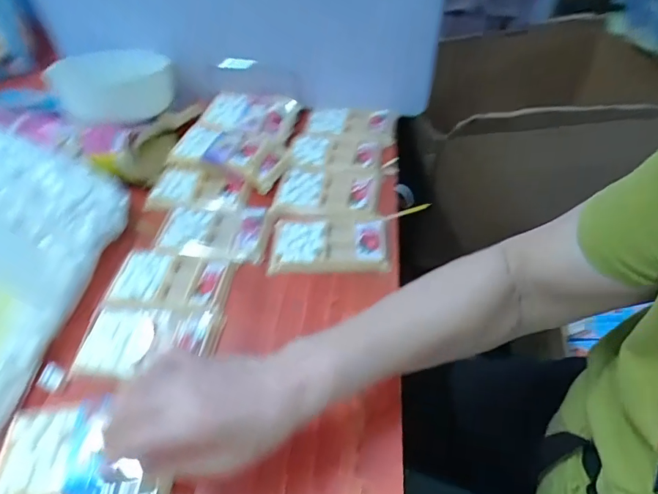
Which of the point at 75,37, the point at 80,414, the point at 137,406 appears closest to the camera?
the point at 137,406

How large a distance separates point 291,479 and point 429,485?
25.6 cm

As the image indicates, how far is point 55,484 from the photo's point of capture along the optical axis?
348mm

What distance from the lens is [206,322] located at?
47.0cm

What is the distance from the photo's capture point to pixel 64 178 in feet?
1.811

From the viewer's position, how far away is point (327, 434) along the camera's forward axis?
0.383 metres

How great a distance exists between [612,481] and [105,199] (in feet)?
1.896

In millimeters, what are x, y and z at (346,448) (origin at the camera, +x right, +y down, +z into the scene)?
(15, 170, 378)

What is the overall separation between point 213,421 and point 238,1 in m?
0.561

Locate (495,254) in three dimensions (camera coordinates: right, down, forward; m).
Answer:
(0.144, 0.007, 0.386)

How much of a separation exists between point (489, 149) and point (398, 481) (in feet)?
2.020

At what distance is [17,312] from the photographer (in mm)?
445

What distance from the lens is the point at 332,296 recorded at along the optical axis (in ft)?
1.654

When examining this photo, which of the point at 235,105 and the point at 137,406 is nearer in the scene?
the point at 137,406

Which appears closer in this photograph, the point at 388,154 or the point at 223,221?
the point at 223,221

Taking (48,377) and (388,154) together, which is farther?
(388,154)

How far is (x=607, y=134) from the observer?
800mm

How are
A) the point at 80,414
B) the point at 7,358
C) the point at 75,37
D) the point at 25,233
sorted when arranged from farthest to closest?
the point at 75,37 > the point at 25,233 > the point at 7,358 > the point at 80,414

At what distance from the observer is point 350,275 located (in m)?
0.504

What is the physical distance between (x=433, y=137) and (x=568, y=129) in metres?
0.235

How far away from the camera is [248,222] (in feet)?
1.876

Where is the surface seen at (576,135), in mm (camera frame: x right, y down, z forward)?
(436, -196, 791)

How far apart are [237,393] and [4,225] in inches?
14.13
